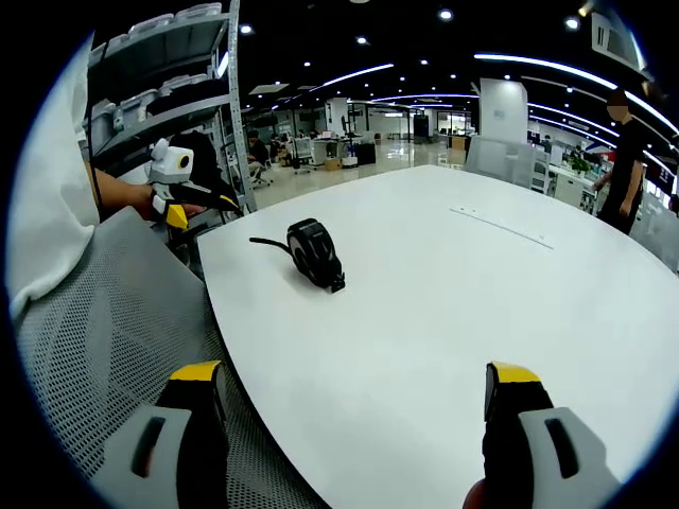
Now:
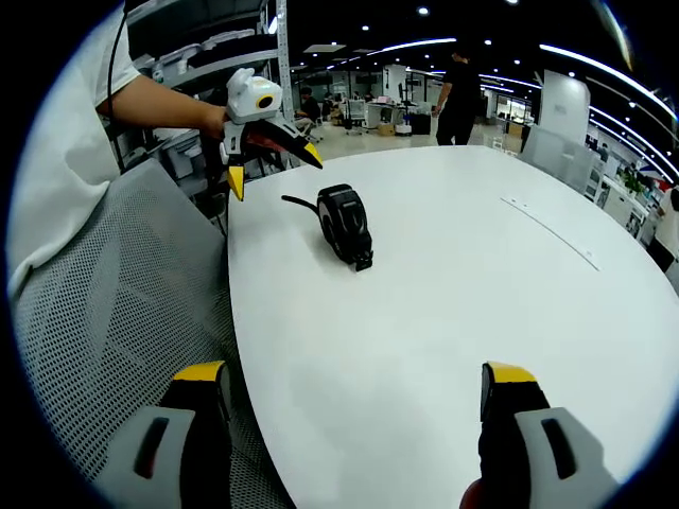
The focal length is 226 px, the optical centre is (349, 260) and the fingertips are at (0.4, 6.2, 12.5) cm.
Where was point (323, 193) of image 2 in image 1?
[292, 228]
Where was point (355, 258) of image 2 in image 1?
[330, 281]
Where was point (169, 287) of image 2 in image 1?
[160, 329]
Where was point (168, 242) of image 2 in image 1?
[152, 287]
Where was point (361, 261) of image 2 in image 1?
[335, 284]
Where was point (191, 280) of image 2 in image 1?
[179, 321]
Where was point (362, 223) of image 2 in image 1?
[331, 250]
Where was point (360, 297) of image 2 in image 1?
[340, 314]
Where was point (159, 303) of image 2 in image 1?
[153, 344]
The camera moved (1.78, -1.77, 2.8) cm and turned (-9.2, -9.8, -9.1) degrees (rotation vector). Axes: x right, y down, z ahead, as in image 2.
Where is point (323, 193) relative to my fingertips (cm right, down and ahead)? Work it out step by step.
In image 1: (292, 228)
Lens distortion: small
Without the rotation = (292, 228) rotated by (9.2, 9.8, 9.1) degrees = (339, 185)
Disparity in x = 339 − 323 = 16 px
Pixels from centre = 339 − 349 = -10 px
Depth = (focal length × move right − pixels from centre × move ahead) / disparity = (226 × 1.78 − (-10) × 2.8) / 16 = (402.28 − (-28)) / 16 = 430.28 / 16 = 26.9 cm
Right of the camera ≈ -3.2 cm
Down from the camera ≈ -8.3 cm
Offset = (right, down, depth) − fingertips = (-3.2, -8.3, 26.9) − (0.4, 6.2, 12.5) = (-3.6, -14.5, 14.4) cm
Between the fingers? no
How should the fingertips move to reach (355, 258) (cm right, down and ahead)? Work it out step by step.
In image 1: (330, 281)
Lens distortion: small
Without the rotation = (330, 281) rotated by (9.2, 9.8, 9.1) degrees = (368, 245)
Disparity in x = 368 − 355 = 13 px
Pixels from centre = 368 − 349 = 19 px
Depth = (focal length × move right − pixels from centre × move ahead) / disparity = (226 × 1.78 − 19 × 2.8) / 13 = (402.28 − 53.2) / 13 = 349.08 / 13 = 26.9 cm
Right of the camera = (x − centre x) × depth / focal length = (355 − 349) × 26.9 / 226 = 0.7 cm
Down from the camera = (y − centre y) × depth / focal length = (258 − 260) × 26.9 / 226 = -0.2 cm
Offset = (right, down, depth) − fingertips = (0.7, -0.2, 26.9) − (0.4, 6.2, 12.5) = (0.3, -6.4, 14.4) cm
Between the fingers? no
